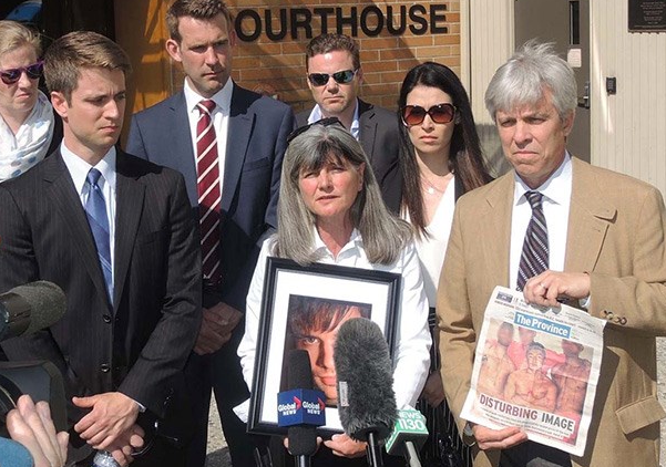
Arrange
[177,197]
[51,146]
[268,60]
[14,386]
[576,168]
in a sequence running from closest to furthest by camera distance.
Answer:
[14,386] → [576,168] → [177,197] → [51,146] → [268,60]

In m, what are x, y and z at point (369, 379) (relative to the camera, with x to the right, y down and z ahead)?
(0.09, 0.37, 2.69)

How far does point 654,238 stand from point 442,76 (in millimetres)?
1422

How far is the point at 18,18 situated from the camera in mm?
9139

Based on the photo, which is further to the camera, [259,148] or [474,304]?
[259,148]

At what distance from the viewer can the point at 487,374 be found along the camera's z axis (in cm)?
332

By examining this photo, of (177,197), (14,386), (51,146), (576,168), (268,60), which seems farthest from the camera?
(268,60)

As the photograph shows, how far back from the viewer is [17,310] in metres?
2.55

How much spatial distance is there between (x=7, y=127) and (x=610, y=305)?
115 inches

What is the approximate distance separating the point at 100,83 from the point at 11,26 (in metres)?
1.26

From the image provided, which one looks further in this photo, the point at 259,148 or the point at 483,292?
the point at 259,148

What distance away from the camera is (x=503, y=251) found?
3422mm

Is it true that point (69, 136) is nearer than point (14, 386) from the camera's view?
No

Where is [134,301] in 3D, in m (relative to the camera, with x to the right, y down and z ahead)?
(-0.74, 0.25, 3.94)

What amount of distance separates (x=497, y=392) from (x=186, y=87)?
215 cm

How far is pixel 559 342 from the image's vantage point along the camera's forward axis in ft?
10.5

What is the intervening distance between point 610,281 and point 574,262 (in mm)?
169

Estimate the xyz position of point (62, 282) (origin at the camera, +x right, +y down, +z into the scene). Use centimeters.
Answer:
(-98, 18, 387)

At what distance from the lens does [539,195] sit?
343 cm

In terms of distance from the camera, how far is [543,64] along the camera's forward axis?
3374 mm

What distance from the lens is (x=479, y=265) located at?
11.3 feet

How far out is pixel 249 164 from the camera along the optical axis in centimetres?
458

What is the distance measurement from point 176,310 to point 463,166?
1.33 metres
